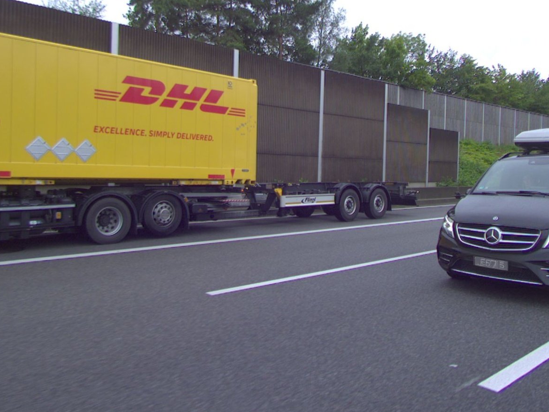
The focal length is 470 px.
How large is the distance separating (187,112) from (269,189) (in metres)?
4.88

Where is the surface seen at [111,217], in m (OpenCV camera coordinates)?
(-3.51, 0.22, 10.03)

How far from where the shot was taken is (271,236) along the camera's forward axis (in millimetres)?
11282

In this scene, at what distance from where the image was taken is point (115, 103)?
9.88 metres

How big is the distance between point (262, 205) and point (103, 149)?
19.8 feet

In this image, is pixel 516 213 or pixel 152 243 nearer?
pixel 516 213

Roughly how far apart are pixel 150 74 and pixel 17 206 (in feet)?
12.7

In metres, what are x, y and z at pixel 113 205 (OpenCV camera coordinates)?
(-3.50, -0.03, 10.13)

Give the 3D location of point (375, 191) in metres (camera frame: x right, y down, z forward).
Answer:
(3.48, -0.48, 16.20)

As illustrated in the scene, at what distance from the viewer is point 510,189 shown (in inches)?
263

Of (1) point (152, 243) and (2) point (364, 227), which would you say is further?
(2) point (364, 227)

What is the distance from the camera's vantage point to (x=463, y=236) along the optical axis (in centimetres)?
632

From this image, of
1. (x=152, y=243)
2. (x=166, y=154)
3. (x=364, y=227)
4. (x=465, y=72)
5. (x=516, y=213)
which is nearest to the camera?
(x=516, y=213)

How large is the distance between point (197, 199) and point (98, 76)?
3731 millimetres

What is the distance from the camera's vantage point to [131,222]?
10693mm

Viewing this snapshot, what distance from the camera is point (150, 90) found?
1041 cm

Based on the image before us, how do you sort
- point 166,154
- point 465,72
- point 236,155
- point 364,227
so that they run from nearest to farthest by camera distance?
point 166,154 < point 236,155 < point 364,227 < point 465,72

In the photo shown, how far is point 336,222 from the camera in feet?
48.1

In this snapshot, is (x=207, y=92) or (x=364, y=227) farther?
(x=364, y=227)

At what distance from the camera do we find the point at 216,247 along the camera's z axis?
9502mm

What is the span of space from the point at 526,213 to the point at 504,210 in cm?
27

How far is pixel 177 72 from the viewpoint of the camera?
10.8 meters

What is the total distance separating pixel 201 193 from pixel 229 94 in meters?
2.56
